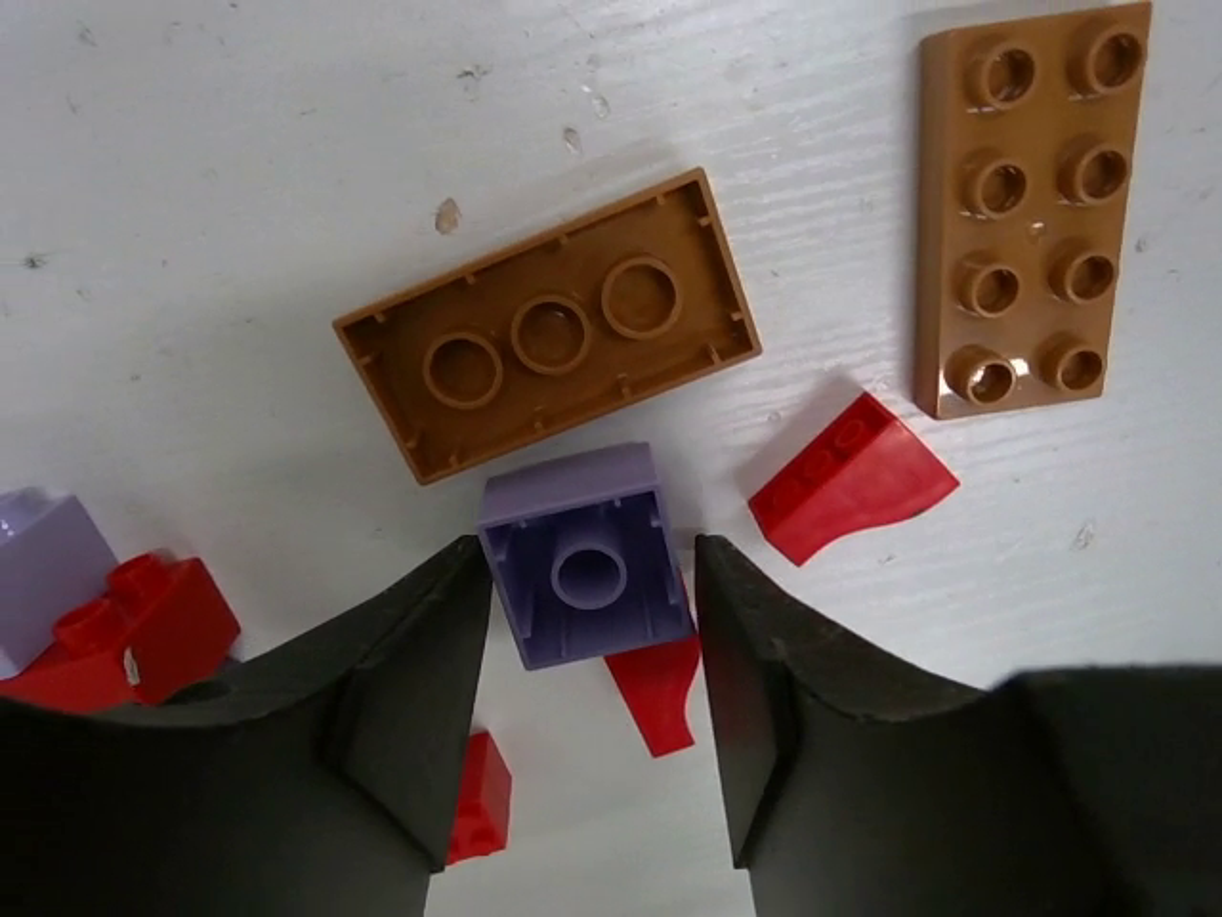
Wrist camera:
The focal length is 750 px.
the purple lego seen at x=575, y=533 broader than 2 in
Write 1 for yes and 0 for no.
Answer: 0
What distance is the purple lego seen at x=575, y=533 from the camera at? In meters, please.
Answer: The camera is 0.127 m from the purple lego seen at x=575, y=533.
